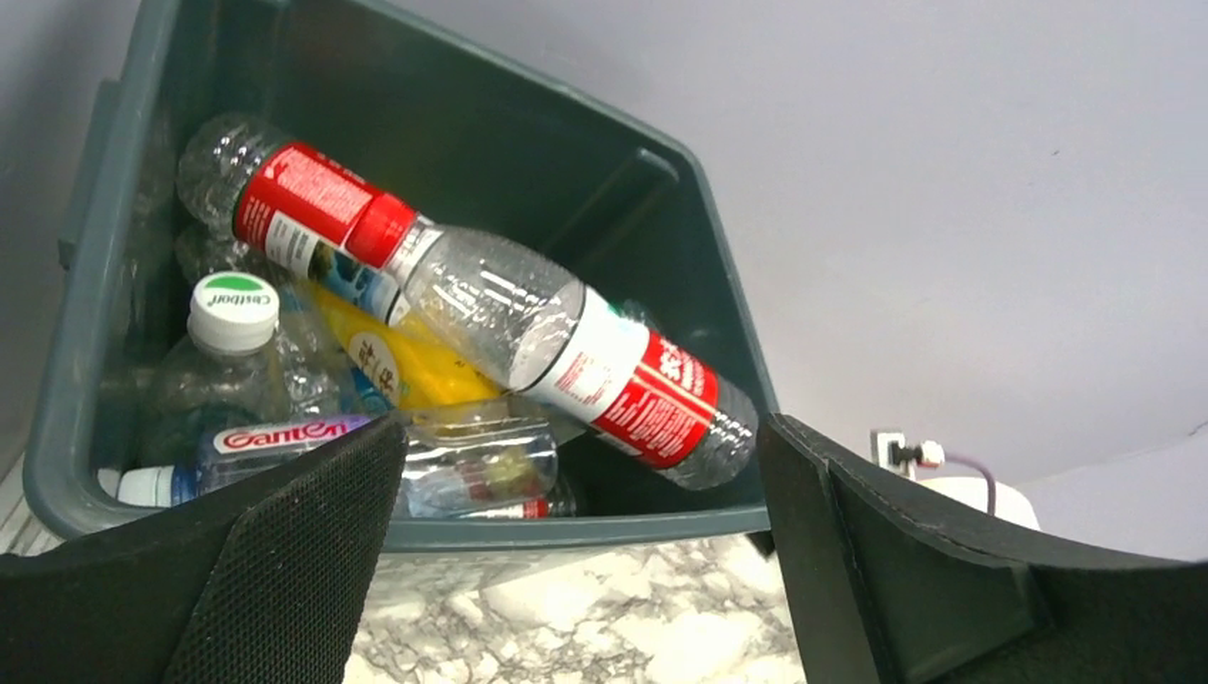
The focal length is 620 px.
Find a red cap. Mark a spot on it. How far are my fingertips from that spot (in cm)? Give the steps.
Where the fingertips would meet: pixel (579, 426), depth ≈ 14.9 cm
Red cap: pixel (388, 220), depth ≈ 29.9 cm
Forward = object depth - fingertip depth = 29.9 - 14.9 = 15.0 cm
Right of the fingertips ≈ -10.0 cm
Down from the fingertips ≈ -8.1 cm
Distance = sqrt(forward^2 + right^2 + down^2) = sqrt(15.0^2 + (-10.0)^2 + (-8.1)^2) = 19.8 cm
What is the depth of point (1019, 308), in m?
0.65
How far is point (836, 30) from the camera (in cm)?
43.4
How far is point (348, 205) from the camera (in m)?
0.30
